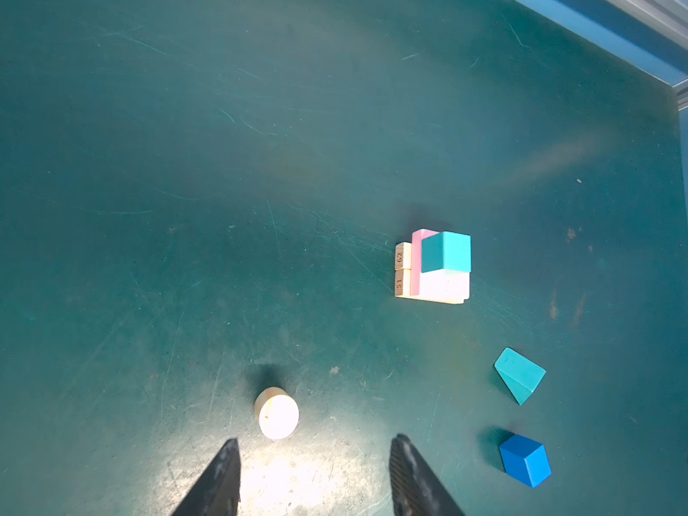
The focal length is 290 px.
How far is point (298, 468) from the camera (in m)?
0.246
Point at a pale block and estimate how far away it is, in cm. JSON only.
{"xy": [405, 247], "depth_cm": 28.3}
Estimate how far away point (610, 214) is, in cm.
41.7
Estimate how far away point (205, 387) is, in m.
0.229
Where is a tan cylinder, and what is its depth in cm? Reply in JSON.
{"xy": [276, 407], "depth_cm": 21.5}
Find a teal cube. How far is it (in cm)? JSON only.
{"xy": [446, 249], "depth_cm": 24.5}
